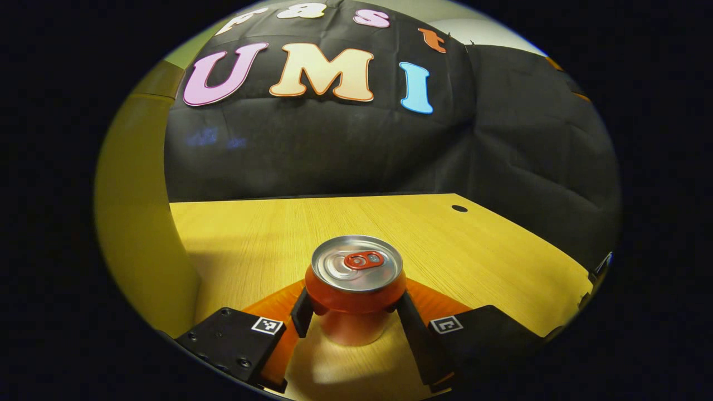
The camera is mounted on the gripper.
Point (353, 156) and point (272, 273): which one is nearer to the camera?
point (272, 273)

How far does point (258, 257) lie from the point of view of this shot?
22.4 centimeters

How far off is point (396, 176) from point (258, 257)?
56.8 centimeters

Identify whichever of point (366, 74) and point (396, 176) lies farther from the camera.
point (396, 176)

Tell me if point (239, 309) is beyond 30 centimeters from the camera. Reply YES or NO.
NO

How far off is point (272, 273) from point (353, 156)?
46.8 centimeters

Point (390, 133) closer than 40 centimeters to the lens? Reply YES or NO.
NO

